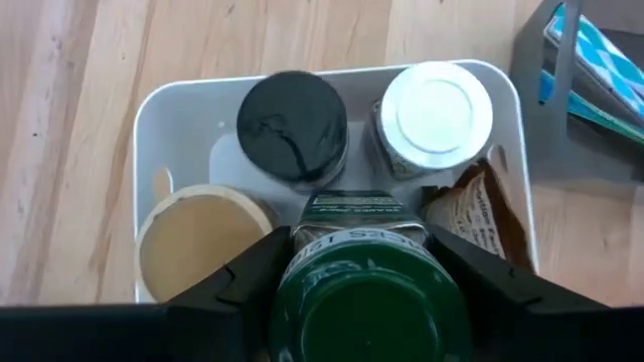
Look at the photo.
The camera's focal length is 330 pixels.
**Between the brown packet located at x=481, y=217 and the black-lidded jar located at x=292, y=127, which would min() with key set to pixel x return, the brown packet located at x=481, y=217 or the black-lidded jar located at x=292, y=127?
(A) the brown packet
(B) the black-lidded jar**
B

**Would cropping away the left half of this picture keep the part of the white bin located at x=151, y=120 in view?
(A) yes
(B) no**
B

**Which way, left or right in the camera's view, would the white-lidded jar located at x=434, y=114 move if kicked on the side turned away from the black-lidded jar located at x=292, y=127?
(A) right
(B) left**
B

